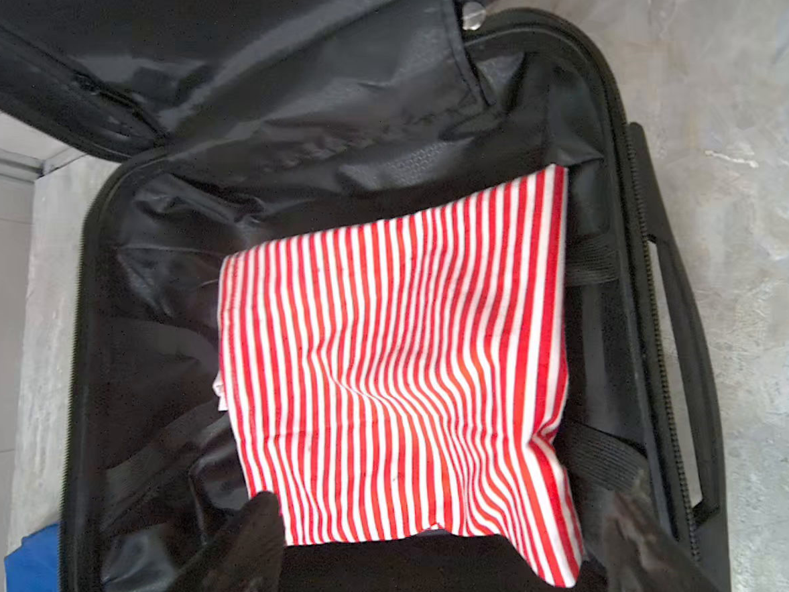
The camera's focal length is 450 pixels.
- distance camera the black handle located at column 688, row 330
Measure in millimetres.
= 197
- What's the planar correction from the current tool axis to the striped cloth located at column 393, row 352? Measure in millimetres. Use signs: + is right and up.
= [-20, -86]
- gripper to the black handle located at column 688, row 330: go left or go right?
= right
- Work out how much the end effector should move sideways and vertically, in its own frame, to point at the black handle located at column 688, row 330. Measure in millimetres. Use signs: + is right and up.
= [115, -27]
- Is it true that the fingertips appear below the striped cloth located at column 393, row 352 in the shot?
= yes
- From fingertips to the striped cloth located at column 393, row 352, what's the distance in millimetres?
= 186
